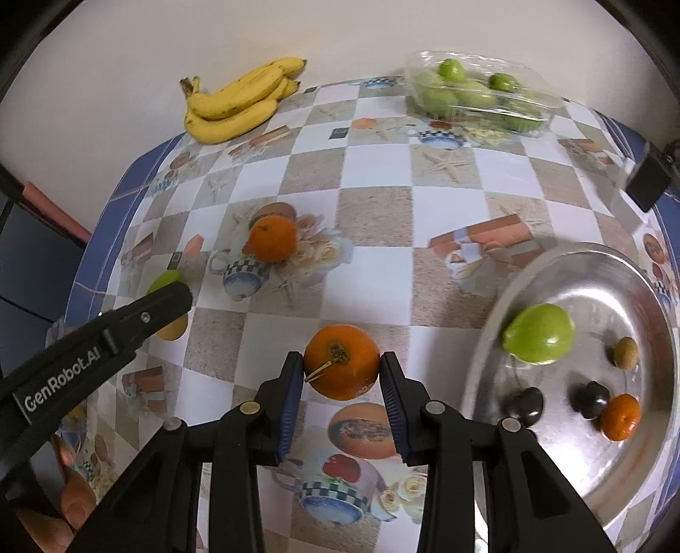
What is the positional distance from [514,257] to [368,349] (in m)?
0.144

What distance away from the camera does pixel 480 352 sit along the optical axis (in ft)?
0.414

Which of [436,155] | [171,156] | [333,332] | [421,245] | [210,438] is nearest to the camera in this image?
[210,438]

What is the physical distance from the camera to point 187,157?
13.74 inches

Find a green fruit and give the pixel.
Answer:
(163, 278)

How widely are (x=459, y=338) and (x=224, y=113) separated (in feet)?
1.332

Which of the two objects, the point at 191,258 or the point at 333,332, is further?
the point at 191,258

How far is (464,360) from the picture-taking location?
15.5cm

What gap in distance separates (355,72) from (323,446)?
473 millimetres

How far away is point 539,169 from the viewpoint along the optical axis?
0.602ft

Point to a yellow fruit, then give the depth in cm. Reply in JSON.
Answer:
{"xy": [174, 332], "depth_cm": 12.6}

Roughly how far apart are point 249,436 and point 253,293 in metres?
0.160

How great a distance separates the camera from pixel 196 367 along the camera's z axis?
205mm

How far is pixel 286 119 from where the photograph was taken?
307 mm

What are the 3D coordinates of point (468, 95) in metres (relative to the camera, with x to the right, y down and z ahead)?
(0.134, -0.204, 0.187)

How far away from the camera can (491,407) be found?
13.4 centimetres

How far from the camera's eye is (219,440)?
2.37 inches

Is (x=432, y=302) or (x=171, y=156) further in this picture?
(x=171, y=156)

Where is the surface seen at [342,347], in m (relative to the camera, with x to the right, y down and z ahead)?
(0.002, 0.023, 0.108)
